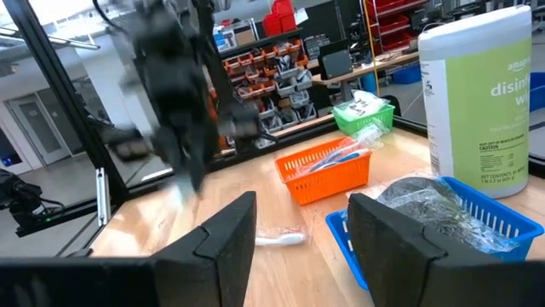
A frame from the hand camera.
**how should u move the fingers to reach the blue basket located at (504, 220) (side, height, depth)
Round it. Write numbers in words.**
Eight inches to the right / three inches down / four inches forward.

